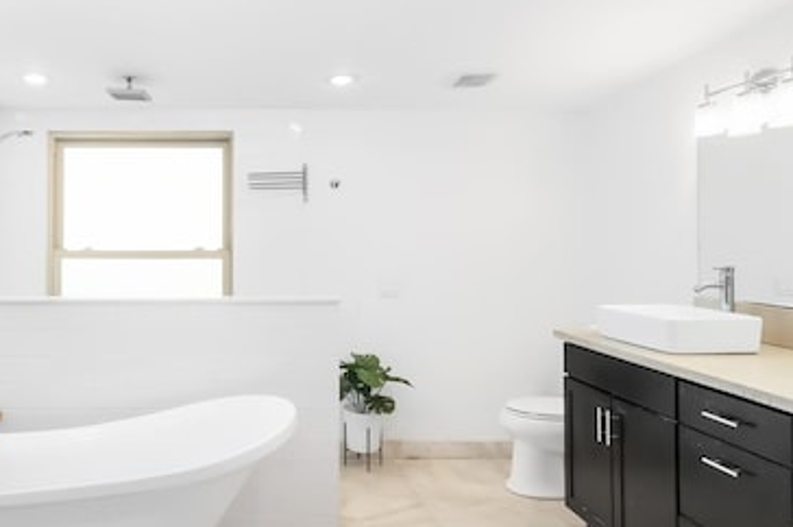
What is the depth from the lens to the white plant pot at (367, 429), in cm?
385.2
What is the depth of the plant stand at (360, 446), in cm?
387.0
